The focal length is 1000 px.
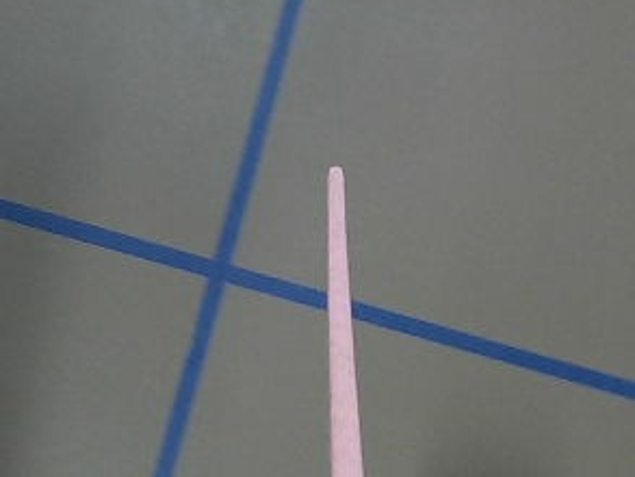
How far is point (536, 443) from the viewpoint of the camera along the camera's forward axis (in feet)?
1.834

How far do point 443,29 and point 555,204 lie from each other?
12.0 centimetres

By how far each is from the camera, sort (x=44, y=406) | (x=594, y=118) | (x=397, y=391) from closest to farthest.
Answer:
1. (x=44, y=406)
2. (x=397, y=391)
3. (x=594, y=118)

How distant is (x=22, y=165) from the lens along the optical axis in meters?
0.527

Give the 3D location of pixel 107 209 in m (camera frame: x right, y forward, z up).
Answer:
(-0.112, 0.532, 0.016)

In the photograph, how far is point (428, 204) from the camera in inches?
22.32

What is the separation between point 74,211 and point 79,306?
0.167 feet

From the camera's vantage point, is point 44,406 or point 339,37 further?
point 339,37

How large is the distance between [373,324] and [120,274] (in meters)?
0.140

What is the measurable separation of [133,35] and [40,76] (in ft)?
0.182

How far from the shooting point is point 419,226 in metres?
0.564

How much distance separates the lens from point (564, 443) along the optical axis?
1.844ft

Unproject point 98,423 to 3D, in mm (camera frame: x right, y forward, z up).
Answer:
(-114, 516, -96)

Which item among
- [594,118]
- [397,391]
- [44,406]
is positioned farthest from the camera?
[594,118]

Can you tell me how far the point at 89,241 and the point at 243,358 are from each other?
103 mm

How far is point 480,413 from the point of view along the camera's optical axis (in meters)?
0.555

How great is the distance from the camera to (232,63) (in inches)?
21.93

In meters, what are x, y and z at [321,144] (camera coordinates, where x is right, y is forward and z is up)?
(0.002, 0.560, 0.053)

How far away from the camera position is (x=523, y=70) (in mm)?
589

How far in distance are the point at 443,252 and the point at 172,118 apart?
6.61 inches

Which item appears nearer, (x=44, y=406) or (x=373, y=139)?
(x=44, y=406)

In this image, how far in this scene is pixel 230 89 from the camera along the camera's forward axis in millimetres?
555
